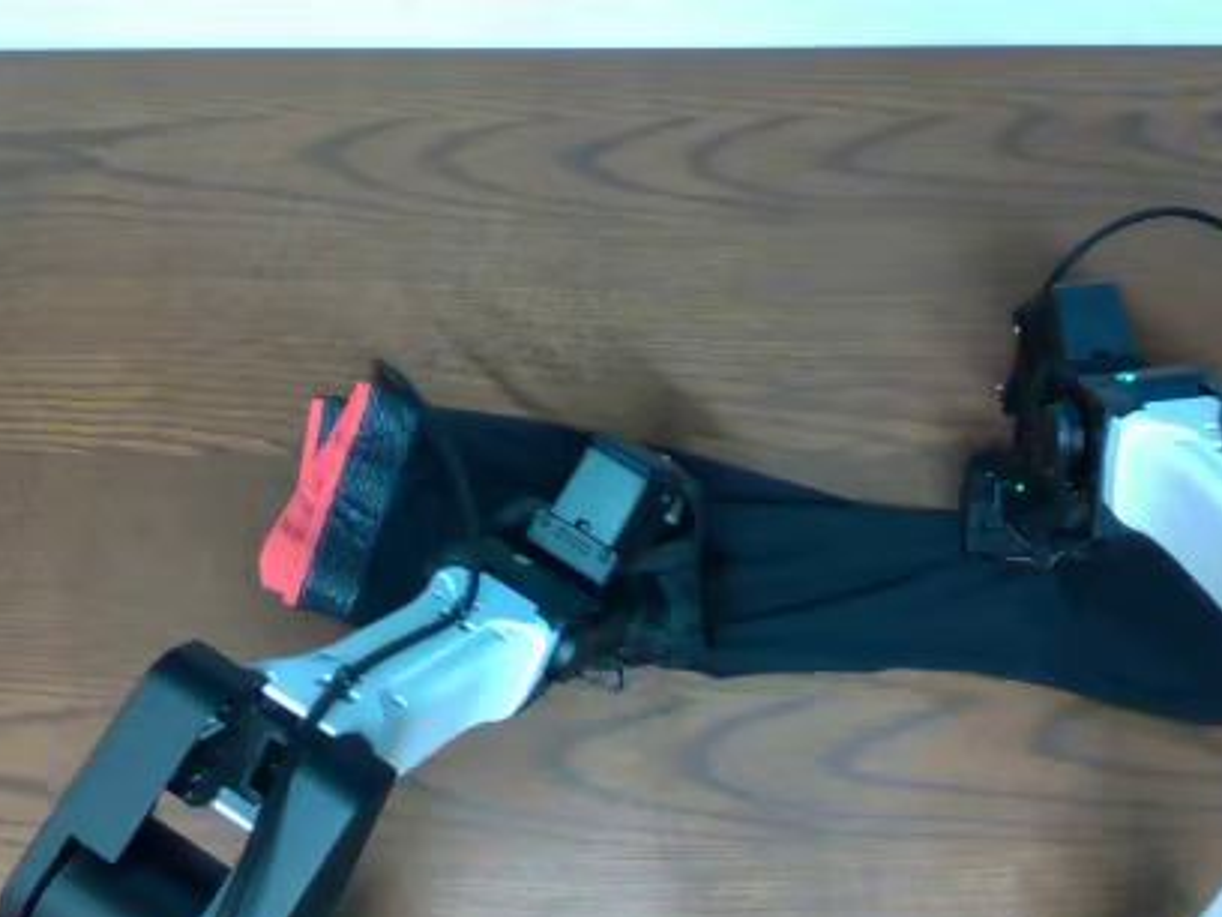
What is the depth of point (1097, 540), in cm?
84.4
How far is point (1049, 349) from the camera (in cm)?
76.5
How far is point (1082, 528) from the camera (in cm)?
79.7
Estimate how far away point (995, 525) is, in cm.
84.7
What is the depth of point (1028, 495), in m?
0.805
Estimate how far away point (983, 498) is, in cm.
85.1
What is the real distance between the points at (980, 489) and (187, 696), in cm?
54.2
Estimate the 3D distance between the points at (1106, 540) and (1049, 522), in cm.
7.1
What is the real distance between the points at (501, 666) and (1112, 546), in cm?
43.0
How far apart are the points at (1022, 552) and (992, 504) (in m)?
0.035
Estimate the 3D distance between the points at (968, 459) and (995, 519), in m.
0.041
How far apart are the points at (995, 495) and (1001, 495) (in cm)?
0.4
